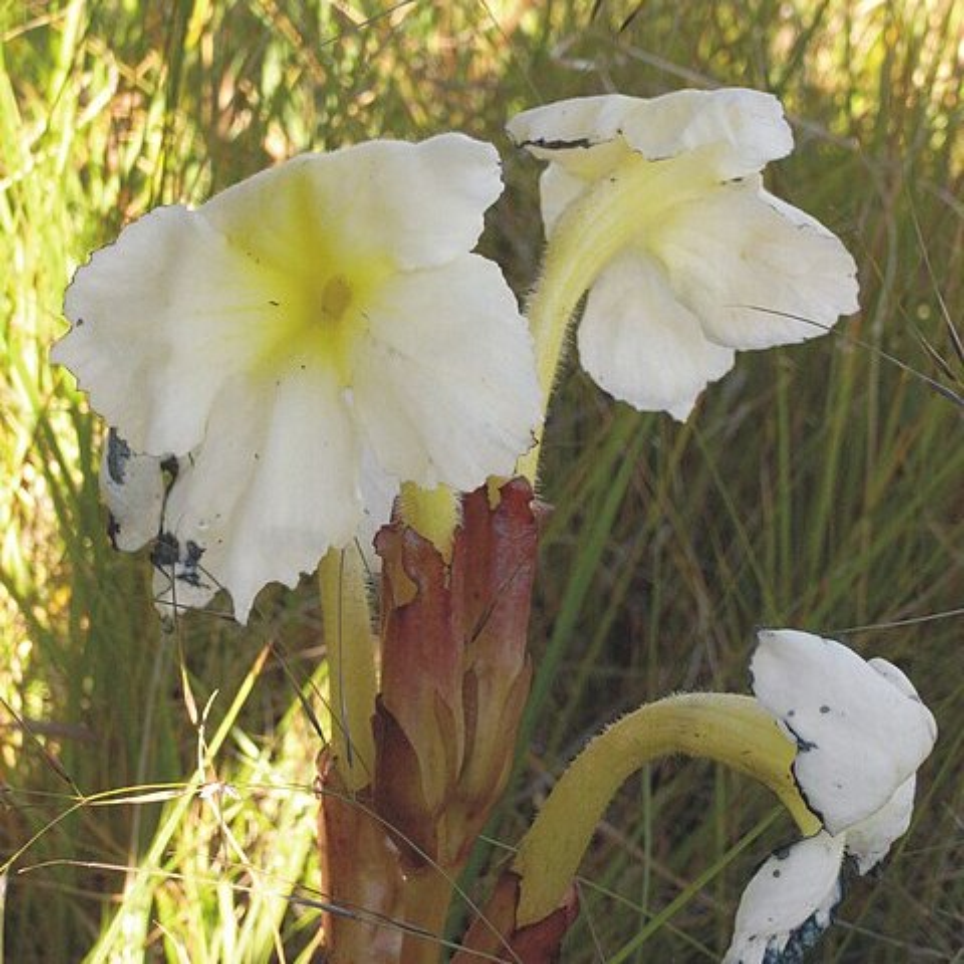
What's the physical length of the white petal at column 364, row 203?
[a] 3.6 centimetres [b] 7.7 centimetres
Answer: [a] 3.6 centimetres
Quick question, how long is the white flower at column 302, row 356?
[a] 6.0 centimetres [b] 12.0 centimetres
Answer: [a] 6.0 centimetres
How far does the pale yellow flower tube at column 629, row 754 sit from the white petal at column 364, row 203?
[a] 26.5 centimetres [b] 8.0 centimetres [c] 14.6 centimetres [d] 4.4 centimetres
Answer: [b] 8.0 centimetres
